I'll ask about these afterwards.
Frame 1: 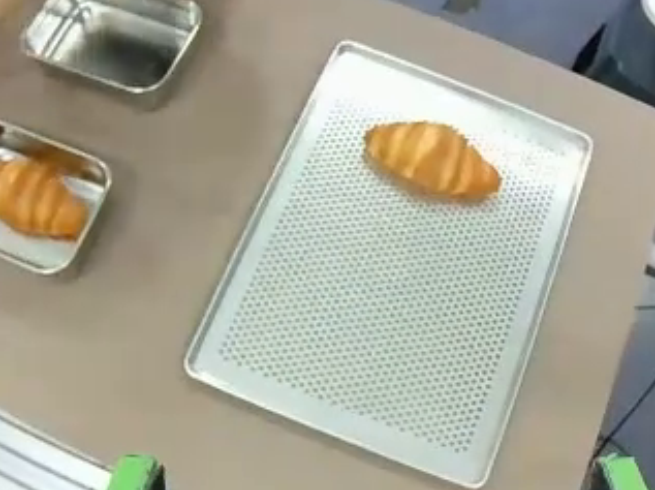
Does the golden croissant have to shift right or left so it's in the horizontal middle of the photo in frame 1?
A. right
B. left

A

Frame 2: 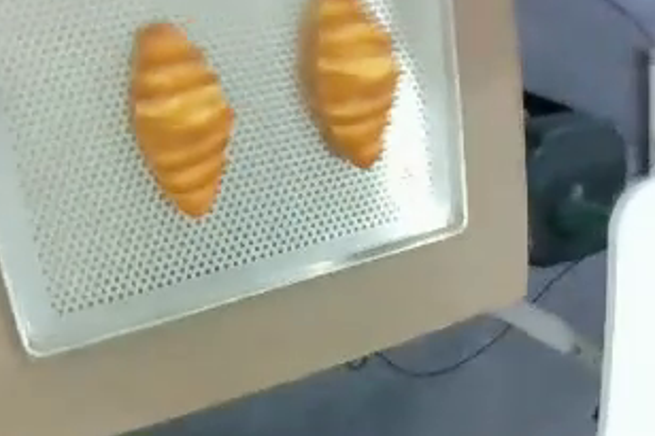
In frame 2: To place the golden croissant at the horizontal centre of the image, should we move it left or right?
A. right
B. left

A

